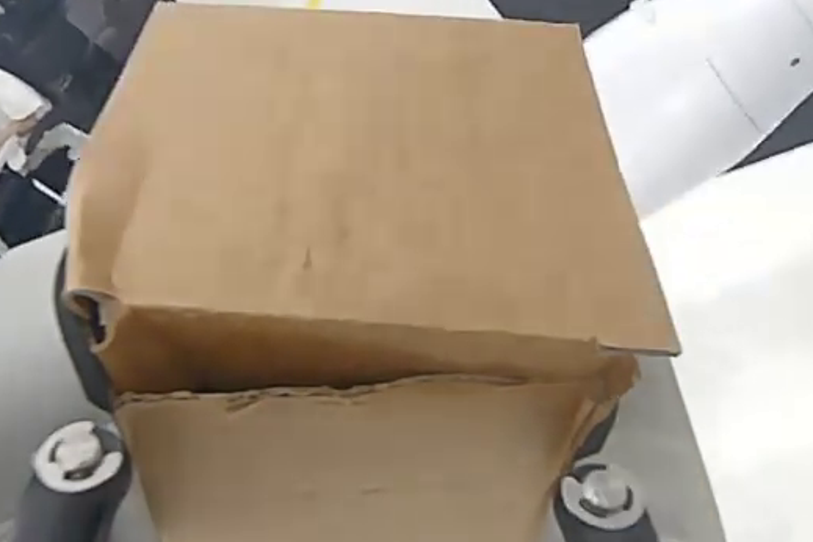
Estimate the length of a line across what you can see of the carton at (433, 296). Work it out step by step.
Physical size ~ 8.0 cm
Edge pixels: (63, 289), (666, 301)
Apparent size = sqrt((666 - 63)**2 + (301 - 289)**2) = 603 px
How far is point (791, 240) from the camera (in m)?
0.654
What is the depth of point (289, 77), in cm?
13.3
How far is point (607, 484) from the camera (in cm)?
9.2
